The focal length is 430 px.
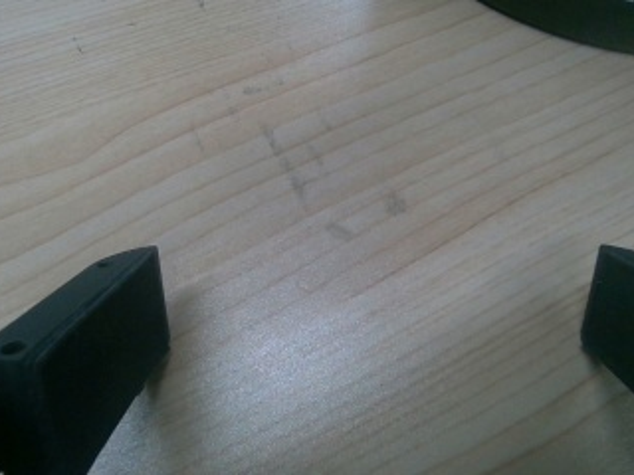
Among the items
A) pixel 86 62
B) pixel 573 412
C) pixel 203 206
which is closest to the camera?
pixel 573 412

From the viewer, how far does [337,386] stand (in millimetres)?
90

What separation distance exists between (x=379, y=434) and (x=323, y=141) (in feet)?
0.236

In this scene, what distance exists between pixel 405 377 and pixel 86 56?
12.6cm

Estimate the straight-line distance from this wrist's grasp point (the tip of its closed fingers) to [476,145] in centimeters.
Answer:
4.4

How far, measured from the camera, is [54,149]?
0.115m

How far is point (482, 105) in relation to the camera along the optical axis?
119mm

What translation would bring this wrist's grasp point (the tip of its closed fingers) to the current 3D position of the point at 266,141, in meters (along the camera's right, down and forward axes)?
(-0.026, -0.033, 0.001)

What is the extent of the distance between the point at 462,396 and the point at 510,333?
0.018m

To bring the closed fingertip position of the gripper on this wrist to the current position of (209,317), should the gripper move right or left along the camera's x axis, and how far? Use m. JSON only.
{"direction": "left", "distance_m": 0.037}

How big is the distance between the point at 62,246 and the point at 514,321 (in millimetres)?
106

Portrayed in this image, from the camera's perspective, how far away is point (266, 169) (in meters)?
0.111

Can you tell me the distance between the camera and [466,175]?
0.110 meters

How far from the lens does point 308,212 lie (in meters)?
0.106

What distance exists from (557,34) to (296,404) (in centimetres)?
13.1

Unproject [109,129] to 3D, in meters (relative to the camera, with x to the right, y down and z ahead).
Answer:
(-0.056, -0.029, 0.117)

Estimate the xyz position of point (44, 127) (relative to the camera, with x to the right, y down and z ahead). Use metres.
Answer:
(-0.074, -0.030, 0.118)

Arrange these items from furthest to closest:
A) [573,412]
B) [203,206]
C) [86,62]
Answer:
[86,62] > [203,206] > [573,412]

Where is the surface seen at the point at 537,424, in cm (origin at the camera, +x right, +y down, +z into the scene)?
(4.5, 3.8, 8.6)

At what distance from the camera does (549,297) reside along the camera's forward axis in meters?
0.096

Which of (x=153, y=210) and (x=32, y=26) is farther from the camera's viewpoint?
(x=32, y=26)

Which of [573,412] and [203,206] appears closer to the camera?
[573,412]

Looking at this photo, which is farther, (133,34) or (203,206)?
(133,34)

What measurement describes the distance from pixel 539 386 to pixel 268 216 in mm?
71

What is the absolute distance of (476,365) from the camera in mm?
91

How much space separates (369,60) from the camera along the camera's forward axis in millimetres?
126

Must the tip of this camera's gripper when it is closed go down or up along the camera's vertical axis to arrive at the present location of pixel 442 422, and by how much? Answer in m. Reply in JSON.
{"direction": "down", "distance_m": 0.030}
